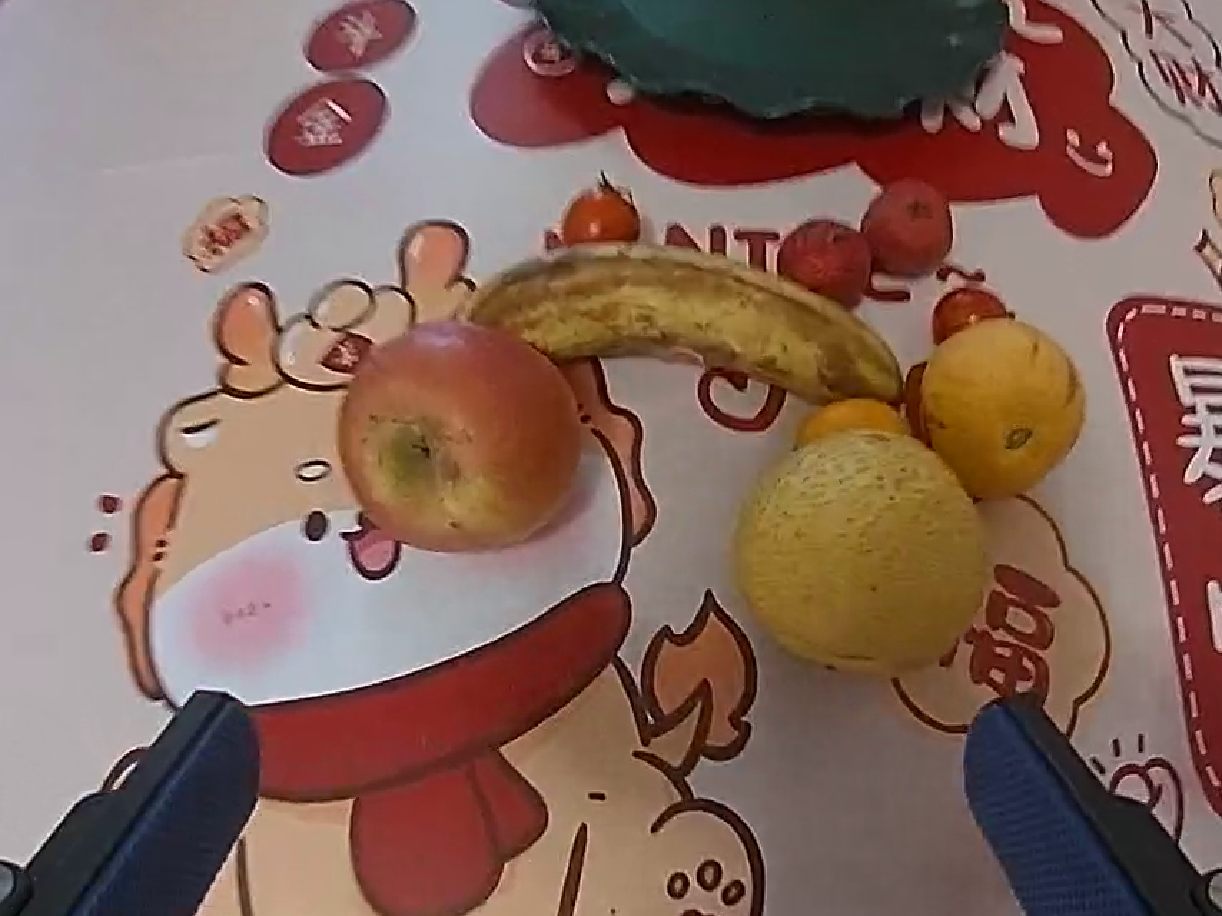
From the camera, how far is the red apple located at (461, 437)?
Looks like 223 mm.
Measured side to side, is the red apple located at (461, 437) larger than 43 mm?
yes
